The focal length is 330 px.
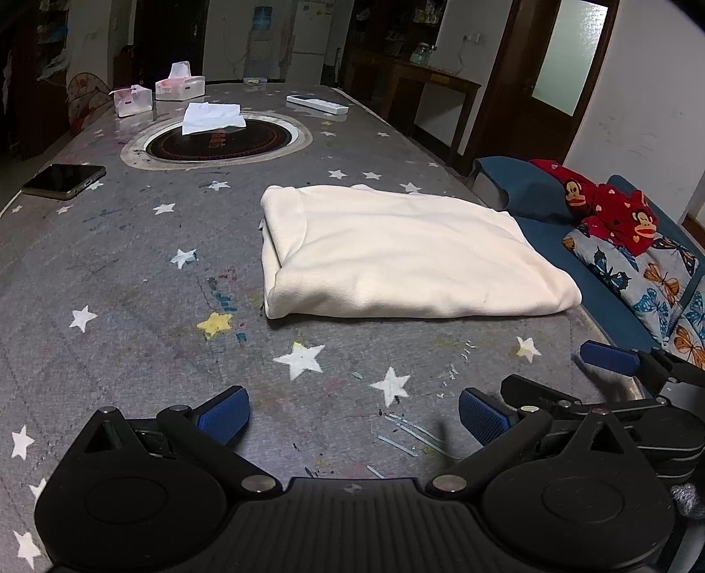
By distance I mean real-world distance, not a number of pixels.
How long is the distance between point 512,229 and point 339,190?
190 mm

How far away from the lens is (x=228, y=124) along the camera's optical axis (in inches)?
19.01

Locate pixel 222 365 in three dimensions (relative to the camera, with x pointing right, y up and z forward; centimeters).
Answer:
(-7.7, -3.2, 17.7)

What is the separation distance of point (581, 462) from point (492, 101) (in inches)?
102.69

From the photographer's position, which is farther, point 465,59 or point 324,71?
point 324,71

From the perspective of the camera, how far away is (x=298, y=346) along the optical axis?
0.20 metres

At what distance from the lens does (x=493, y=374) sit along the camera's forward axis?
0.689 feet

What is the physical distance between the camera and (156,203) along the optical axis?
27.9 cm

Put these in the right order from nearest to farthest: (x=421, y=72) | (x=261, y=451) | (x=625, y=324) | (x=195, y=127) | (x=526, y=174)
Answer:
(x=261, y=451) → (x=195, y=127) → (x=625, y=324) → (x=526, y=174) → (x=421, y=72)

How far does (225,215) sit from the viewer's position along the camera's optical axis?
280mm

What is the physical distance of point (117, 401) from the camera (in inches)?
5.65

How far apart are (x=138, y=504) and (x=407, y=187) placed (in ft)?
1.35

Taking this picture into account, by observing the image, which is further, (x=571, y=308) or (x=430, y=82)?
(x=430, y=82)

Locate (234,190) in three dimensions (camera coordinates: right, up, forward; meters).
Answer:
(-0.127, 0.127, 0.314)

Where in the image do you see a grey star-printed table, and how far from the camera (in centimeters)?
(110, 273), 20.4 centimeters

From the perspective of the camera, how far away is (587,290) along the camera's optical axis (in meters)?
0.93

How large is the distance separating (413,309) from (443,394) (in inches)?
2.39

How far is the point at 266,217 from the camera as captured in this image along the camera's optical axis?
24.3cm
